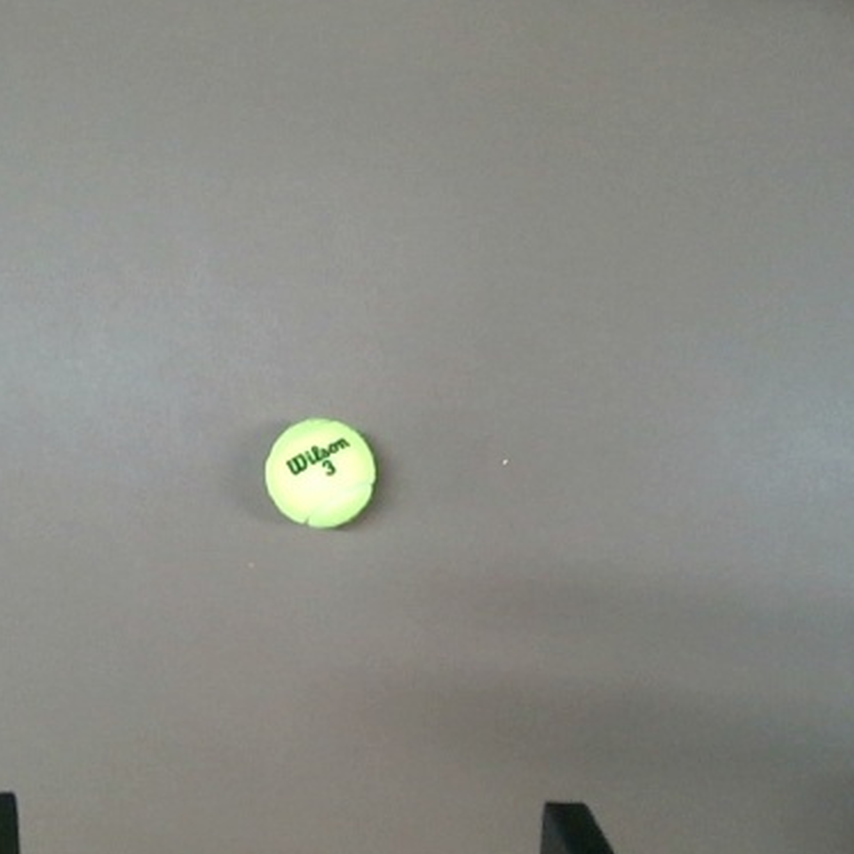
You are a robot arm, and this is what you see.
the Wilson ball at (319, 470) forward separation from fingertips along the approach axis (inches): 14.9
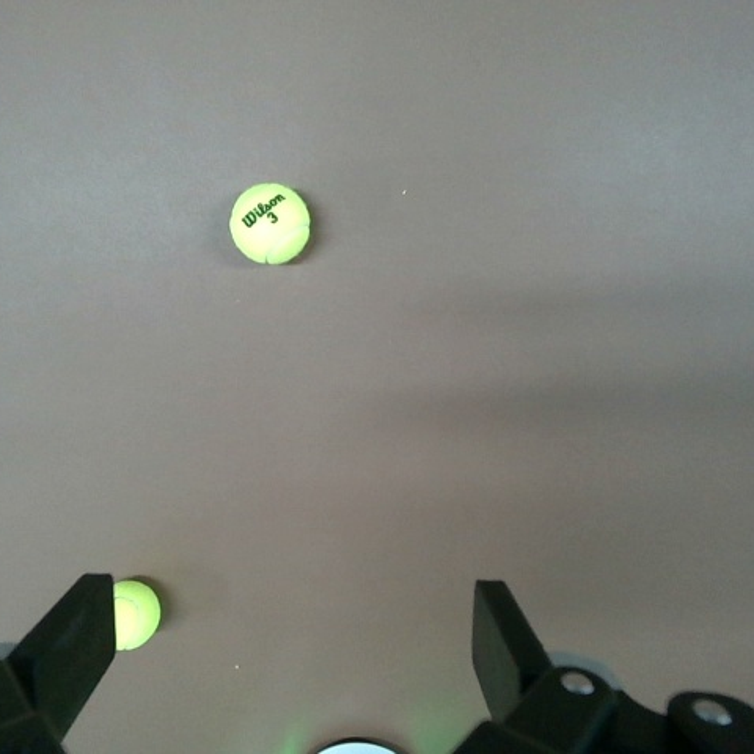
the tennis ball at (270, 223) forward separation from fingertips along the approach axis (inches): 13.9
